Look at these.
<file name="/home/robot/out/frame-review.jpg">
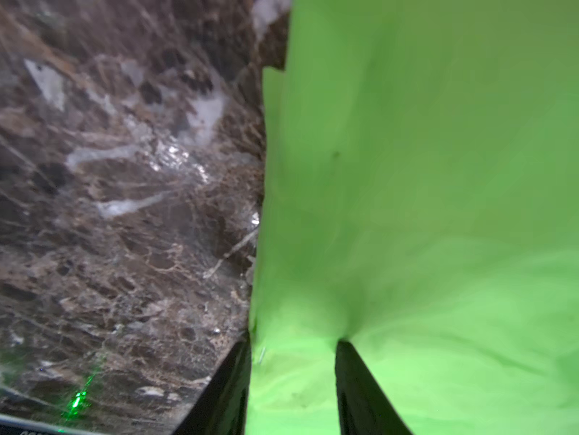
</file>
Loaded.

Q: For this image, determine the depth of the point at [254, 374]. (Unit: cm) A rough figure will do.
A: Approximately 13 centimeters.
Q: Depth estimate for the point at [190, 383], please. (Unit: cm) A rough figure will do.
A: About 16 centimeters from the camera.
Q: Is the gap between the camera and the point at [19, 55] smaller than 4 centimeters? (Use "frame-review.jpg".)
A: No.
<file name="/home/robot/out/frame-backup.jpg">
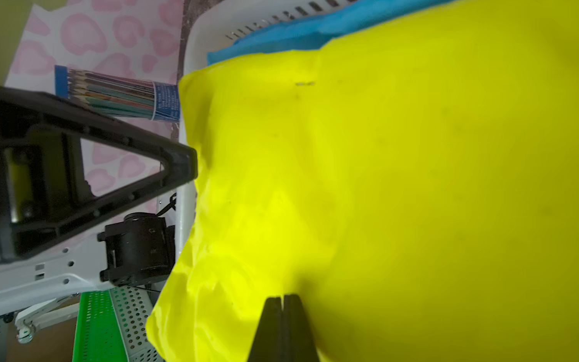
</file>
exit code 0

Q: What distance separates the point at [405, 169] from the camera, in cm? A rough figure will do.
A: It's 7 centimeters away.
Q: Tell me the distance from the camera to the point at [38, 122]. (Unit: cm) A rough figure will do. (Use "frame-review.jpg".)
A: I'd estimate 7 centimeters.
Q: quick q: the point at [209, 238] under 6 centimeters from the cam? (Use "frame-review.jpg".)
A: No.
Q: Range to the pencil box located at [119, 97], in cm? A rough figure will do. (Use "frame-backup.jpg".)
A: 39 centimeters.
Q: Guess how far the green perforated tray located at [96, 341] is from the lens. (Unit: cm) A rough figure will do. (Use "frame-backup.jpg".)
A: It's 58 centimeters away.
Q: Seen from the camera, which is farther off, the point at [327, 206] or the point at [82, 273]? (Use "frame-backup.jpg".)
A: The more distant is the point at [82, 273].
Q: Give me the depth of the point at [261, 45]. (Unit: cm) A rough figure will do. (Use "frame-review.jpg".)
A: Looks like 6 centimeters.
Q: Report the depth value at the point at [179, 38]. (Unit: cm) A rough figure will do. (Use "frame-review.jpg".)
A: 6 centimeters.
